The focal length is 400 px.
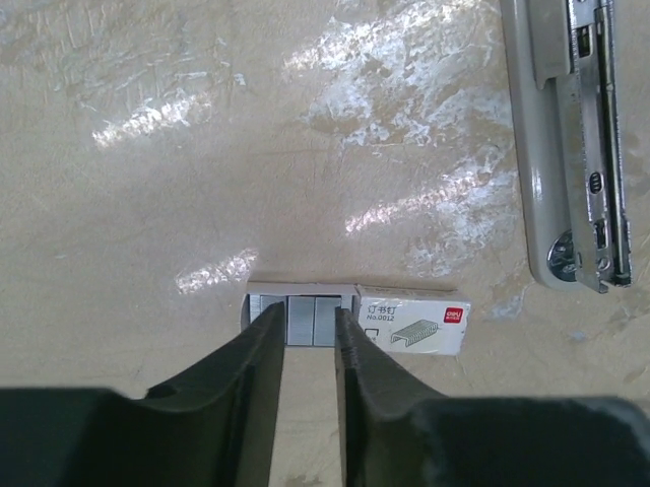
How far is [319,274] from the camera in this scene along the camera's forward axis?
198 millimetres

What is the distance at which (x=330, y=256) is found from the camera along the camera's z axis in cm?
19.6

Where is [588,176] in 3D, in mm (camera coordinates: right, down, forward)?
(106, -29, 161)

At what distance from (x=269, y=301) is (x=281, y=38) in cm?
11.6

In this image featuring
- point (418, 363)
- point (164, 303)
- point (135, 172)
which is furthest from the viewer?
point (418, 363)

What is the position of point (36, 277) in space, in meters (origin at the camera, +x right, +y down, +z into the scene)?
(-0.144, 0.015, 0.190)

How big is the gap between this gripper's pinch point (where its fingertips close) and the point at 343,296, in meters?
0.04

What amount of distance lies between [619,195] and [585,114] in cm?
3.7

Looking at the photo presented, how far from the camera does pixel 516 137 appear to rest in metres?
0.18

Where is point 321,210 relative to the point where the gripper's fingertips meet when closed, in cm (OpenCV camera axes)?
(0.3, -4.2, 4.0)

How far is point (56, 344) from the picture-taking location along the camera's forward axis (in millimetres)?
202

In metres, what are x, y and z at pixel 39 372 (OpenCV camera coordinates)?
(-0.155, 0.067, 0.207)

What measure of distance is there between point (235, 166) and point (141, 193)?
4.5 centimetres

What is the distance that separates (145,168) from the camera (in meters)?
0.18

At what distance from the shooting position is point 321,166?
18.2 cm

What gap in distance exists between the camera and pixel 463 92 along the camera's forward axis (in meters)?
0.17

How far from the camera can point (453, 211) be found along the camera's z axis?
0.19 meters

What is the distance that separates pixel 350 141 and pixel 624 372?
0.21m

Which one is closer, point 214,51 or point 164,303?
point 214,51

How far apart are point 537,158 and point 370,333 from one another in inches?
4.47

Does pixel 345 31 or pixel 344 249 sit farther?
pixel 344 249

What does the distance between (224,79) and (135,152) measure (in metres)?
0.05

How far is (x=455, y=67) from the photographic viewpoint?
6.74 inches

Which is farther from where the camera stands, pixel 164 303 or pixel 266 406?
pixel 164 303

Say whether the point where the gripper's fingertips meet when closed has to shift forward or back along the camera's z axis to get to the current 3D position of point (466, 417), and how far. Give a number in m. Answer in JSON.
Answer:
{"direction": "back", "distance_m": 0.116}

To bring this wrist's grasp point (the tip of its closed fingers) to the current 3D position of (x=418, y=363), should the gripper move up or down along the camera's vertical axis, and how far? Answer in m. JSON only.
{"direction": "down", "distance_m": 0.040}

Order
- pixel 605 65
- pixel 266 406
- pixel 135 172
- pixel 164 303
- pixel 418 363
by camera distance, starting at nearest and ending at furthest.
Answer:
pixel 266 406, pixel 605 65, pixel 135 172, pixel 164 303, pixel 418 363
